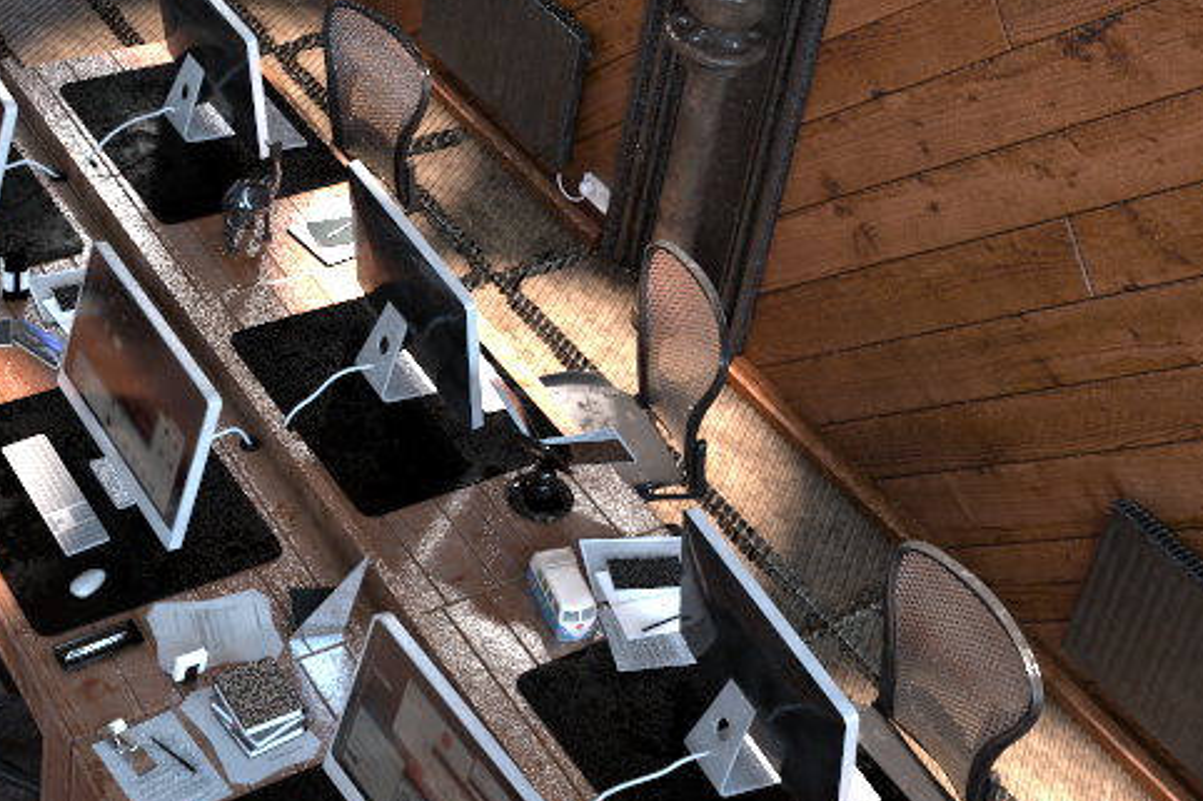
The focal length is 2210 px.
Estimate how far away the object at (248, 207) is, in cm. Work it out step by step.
Endpoints: (277, 143), (253, 256)
Actual size ~ 35.9 cm
Apparent size = sqrt((277 - 253)**2 + (256 - 143)**2) = 116 px
Distance from the camera = focal length * actual size / apparent size = 2210 * 35.9 / 116 = 684.0 cm
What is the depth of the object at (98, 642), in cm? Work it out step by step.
Endpoints: (56, 659), (139, 629)
Actual size ~ 21.7 cm
Apparent size = sqrt((139 - 56)**2 + (659 - 629)**2) = 88 px
Distance from the camera = focal length * actual size / apparent size = 2210 * 21.7 / 88 = 545.0 cm
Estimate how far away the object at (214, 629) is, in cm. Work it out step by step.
Endpoints: (156, 645), (272, 617)
Actual size ~ 29.9 cm
Apparent size = sqrt((272 - 156)**2 + (645 - 617)**2) = 119 px
Distance from the camera = focal length * actual size / apparent size = 2210 * 29.9 / 119 = 555.3 cm
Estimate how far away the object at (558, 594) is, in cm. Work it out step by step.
Endpoints: (546, 549), (581, 641)
Actual size ~ 25.7 cm
Apparent size = sqrt((581 - 546)**2 + (641 - 549)**2) = 98 px
Distance from the camera = focal length * actual size / apparent size = 2210 * 25.7 / 98 = 579.6 cm
